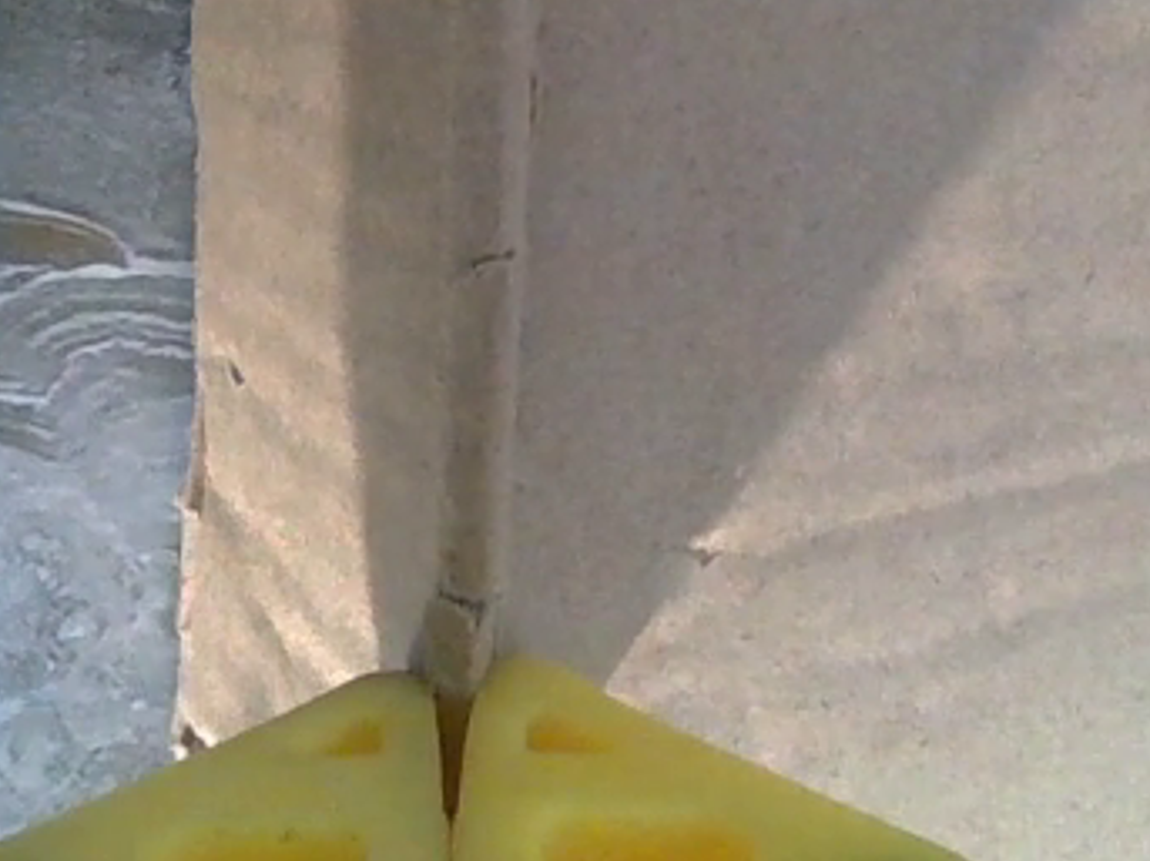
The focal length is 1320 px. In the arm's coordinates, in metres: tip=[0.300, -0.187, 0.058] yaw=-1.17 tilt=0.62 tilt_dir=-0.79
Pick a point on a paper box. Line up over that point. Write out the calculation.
Paper box: pixel (943, 51)
Going straight down, the gripper lands at: (284, 609)
Offset right in the image ≈ 0.086 m
Offset up in the image ≈ 0.043 m
Image right, in the arm's axes = (cos(yaw), sin(yaw)) = (cos(-1.17), sin(-1.17)) = (0.390, -0.921)
Image up, in the arm's axes = (-sin(yaw), cos(yaw)) = (0.921, 0.390)
Move = offset right × image right + offset up × image up = 0.086 × (0.390, -0.921) + 0.043 × (0.921, 0.390) = (0.073, -0.062) m
Goal = tip + move = (0.300, -0.187) + (0.073, -0.062) = (0.373, -0.249) m
Length of the move = √(0.073² + (-0.062)²) = 0.096 m
Lined up before the move (within 0.02 m)? 0.096 ≥ 0.02, so no
